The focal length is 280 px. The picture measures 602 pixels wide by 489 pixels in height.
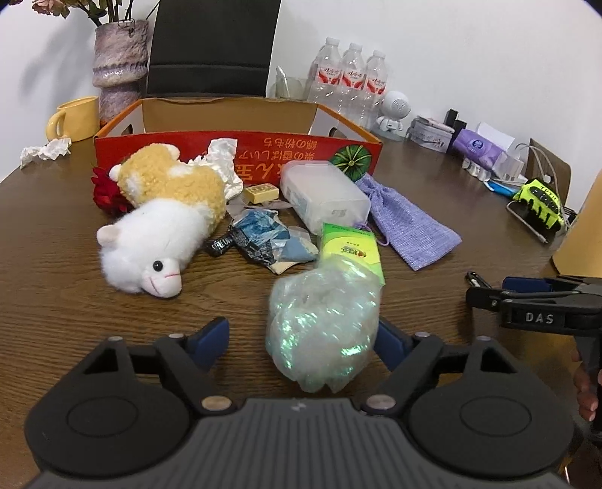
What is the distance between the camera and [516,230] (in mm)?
395

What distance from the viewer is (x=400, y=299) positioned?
0.712 feet

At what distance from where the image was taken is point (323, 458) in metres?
0.042

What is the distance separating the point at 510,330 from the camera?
0.678 feet

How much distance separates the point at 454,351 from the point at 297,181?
220 millimetres

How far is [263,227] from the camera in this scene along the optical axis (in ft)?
0.743

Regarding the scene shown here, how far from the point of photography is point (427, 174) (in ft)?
1.629

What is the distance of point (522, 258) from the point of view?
0.319m

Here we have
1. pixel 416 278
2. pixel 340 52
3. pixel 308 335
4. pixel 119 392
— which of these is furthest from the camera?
pixel 340 52

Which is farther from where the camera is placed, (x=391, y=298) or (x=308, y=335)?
(x=391, y=298)

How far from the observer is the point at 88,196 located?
0.256m

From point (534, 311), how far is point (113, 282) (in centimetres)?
29.4

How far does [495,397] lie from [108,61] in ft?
2.259

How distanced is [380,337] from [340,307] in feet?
0.080

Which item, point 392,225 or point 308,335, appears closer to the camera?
point 308,335

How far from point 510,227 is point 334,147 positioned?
0.357 m

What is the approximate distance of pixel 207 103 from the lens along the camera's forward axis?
1.360ft

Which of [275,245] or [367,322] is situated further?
[275,245]

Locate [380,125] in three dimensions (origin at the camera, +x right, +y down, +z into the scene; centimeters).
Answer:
(21.9, -34.3, 68.1)

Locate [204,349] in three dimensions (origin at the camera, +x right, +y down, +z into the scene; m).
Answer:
(-0.041, 0.041, 0.110)

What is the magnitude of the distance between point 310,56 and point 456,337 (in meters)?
0.678

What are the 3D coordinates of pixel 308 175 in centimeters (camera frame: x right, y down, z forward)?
(0.9, -7.6, 27.3)

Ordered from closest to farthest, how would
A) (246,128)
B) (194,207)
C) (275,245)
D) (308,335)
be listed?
(308,335) → (194,207) → (275,245) → (246,128)
